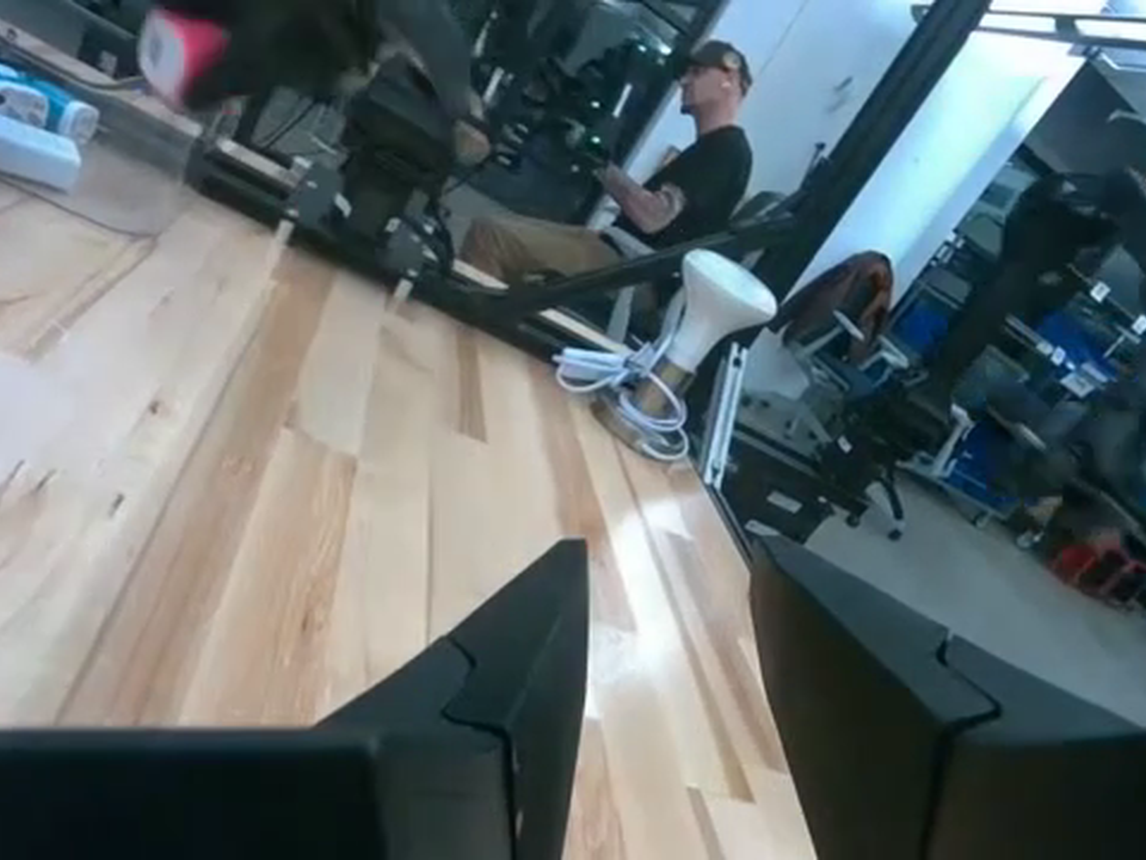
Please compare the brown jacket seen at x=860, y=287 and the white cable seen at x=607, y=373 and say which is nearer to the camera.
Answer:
the white cable
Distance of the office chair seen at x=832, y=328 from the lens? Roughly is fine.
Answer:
181 inches
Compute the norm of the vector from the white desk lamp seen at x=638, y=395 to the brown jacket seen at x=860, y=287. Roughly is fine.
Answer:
163 inches
